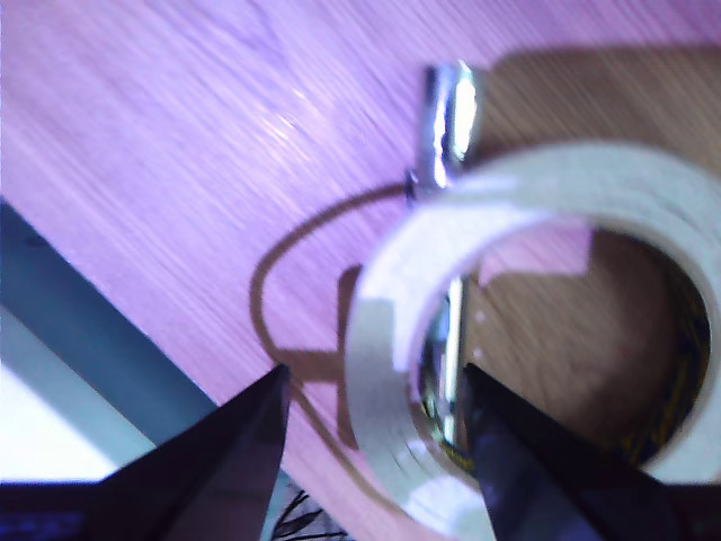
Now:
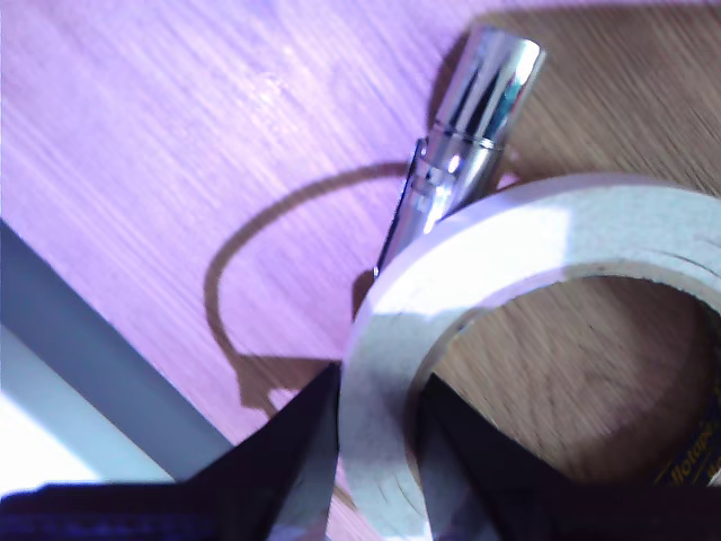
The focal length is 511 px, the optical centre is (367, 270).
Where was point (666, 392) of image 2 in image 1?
[645, 378]
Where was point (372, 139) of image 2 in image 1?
[373, 164]
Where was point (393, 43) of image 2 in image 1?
[388, 84]
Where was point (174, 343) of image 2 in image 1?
[204, 351]
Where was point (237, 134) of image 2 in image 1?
[257, 165]
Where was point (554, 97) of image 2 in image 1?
[526, 123]
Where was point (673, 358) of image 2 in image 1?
[648, 346]
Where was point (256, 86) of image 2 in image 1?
[273, 124]
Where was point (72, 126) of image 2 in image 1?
[116, 165]
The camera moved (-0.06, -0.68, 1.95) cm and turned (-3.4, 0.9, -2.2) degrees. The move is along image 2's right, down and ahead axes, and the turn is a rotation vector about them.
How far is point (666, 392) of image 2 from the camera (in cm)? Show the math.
Match in image 1: (645, 378)
Lens distortion: small
With the camera's turn undone = (645, 378) rotated by (3.4, -0.9, 2.2) degrees = (628, 356)
Disparity in x = 628 - 666 = -38 px
Pixels from centre = 628 - 367 = 261 px
Depth = (focal length × move right - pixels from centre × move ahead) / disparity = (511 × (-0.06) - 261 × 1.95) / (-38) = (-30.66 - 508.95) / (-38) = -539.61 / (-38) = 14.2 cm
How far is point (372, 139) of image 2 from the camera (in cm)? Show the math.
Match in image 1: (373, 164)
Lens distortion: small
With the camera's turn undone = (373, 164) rotated by (3.4, -0.9, 2.2) degrees = (370, 132)
Disparity in y = 132 - 139 = -7 px, too small to triangulate
Depth ≈ 13.0 cm
